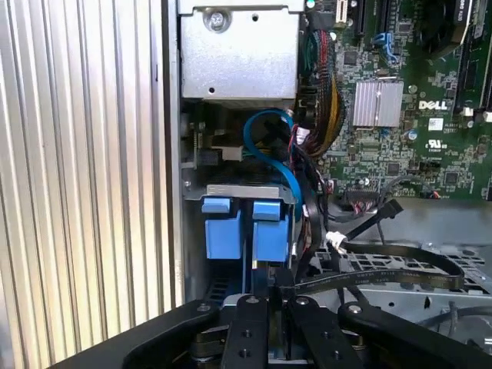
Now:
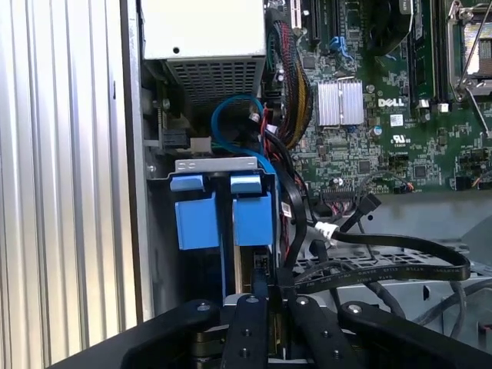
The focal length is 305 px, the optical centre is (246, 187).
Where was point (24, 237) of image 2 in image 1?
[80, 204]
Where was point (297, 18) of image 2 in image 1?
[343, 11]
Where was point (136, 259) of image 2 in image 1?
[171, 266]
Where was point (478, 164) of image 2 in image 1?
out of view
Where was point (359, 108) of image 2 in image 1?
[396, 110]
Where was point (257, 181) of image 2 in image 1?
[277, 210]
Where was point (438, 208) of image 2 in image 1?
[464, 214]
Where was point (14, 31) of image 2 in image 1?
[67, 12]
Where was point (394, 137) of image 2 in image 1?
[430, 141]
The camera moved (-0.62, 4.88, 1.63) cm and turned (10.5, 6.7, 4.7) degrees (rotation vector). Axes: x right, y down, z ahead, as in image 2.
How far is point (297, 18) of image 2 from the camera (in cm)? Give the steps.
Same point in image 1: (343, 11)
Lens distortion: small
With the camera's turn undone = (343, 11) rotated by (-10.5, -6.7, -4.7) degrees = (288, 77)
Disparity in y = 77 - 18 = 59 px
Pixels from centre = 77 - 187 = -110 px
Depth = (focal length · move down - pixels from centre · move ahead) / disparity = (305 · 4.88 - (-110) · 1.63) / 59 = (1488.4 - (-179.3)) / 59 = 1667.7 / 59 = 28.3 cm
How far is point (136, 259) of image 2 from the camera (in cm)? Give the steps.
Same point in image 1: (171, 266)
Lens distortion: small
With the camera's turn undone = (171, 266) rotated by (-10.5, -6.7, -4.7) degrees = (135, 342)
Disparity in y = 342 - 259 = 83 px
Pixels from centre = 342 - 187 = 155 px
Depth = (focal length · move down - pixels from centre · move ahead) / disparity = (305 · 4.88 - 155 · 1.63) / 83 = (1488.4 - 252.65) / 83 = 1235.75 / 83 = 14.9 cm
